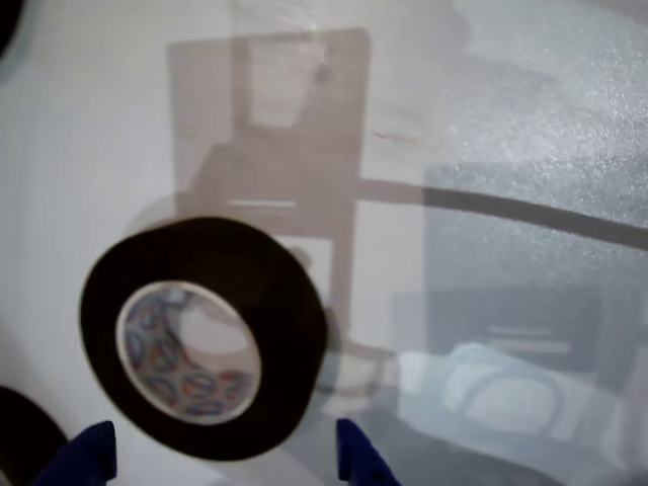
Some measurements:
At what distance from the camera does the spot at (473, 27) appear? Round it.
Approximately 3 inches
Which one is farther, camera-wise: the spot at (454, 425) or the spot at (522, 25)?
The spot at (454, 425)
What's the depth to the spot at (483, 14)? Round it.
Approximately 3 inches
